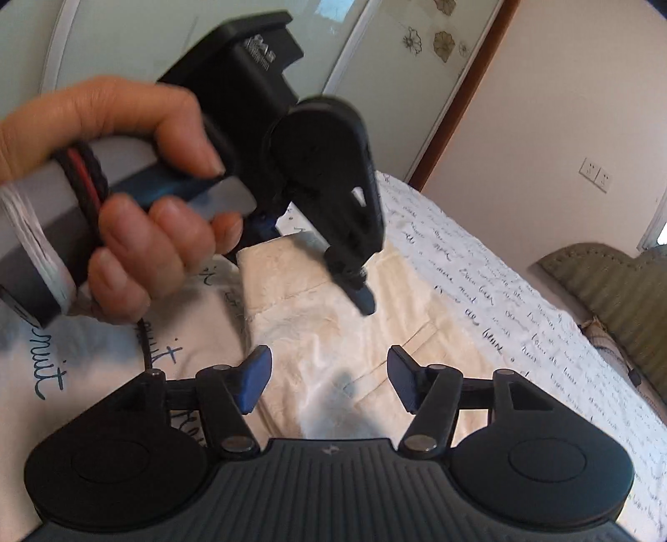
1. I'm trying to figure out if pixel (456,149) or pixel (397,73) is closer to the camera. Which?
pixel (397,73)
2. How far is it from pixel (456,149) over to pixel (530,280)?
2.5 feet
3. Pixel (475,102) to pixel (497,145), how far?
0.9 feet
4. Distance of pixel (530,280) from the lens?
4.2 feet
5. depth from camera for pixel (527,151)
3.9 feet
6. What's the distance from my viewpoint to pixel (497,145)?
4.2 feet
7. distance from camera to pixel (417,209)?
2.0 feet
